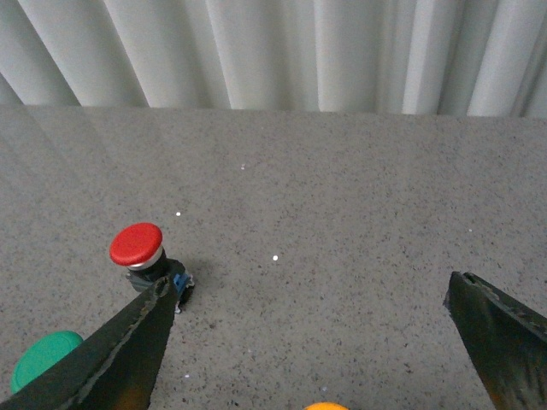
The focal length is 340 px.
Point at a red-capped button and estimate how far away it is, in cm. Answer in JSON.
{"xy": [138, 243], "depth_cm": 24.4}
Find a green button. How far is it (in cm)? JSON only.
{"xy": [52, 348], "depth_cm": 19.0}
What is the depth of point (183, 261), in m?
0.327
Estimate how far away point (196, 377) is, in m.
0.246
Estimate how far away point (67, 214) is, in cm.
40.6
